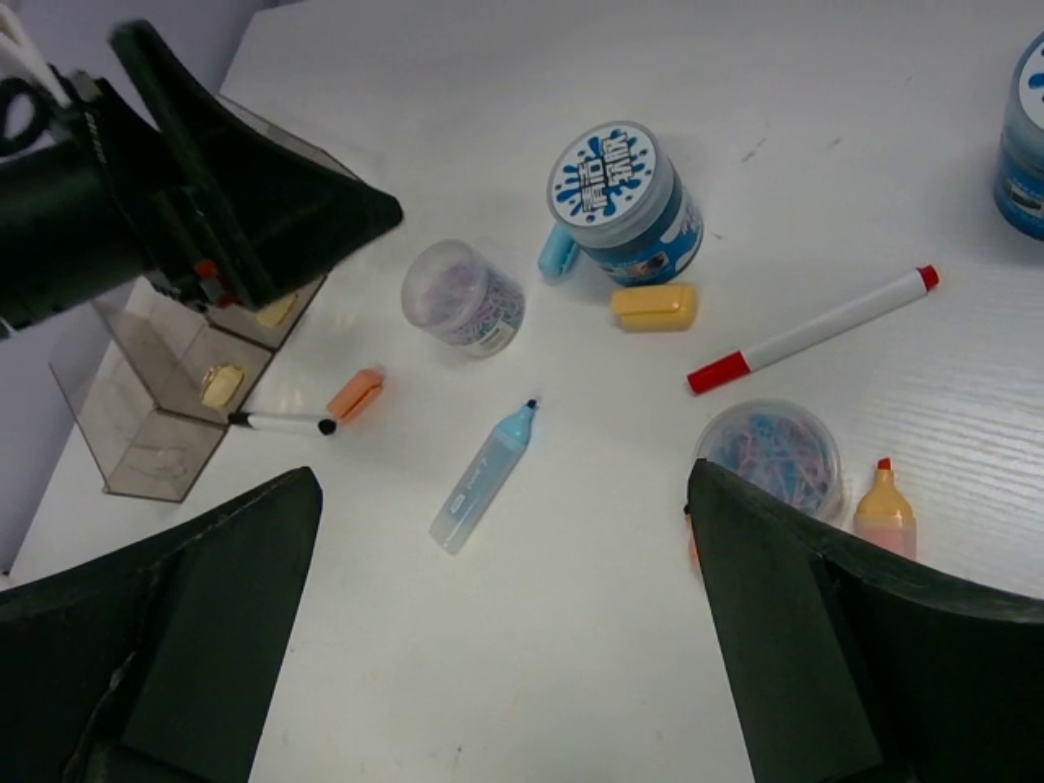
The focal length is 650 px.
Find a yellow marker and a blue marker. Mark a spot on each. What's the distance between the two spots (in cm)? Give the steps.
Yellow marker: pixel (886, 522), depth ~ 27.0 cm
Blue marker: pixel (506, 444), depth ~ 37.8 cm
Gap across the image ~ 16.6 cm
Depth gap = 37.8 - 27.0 = 10.8 cm
Distance = sqrt(gap across the image**2 + depth gap**2) = sqrt(16.6**2 + 10.8**2) = 19.8 cm
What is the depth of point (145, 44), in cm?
20.5
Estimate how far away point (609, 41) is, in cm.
44.5
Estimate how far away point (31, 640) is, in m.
0.063
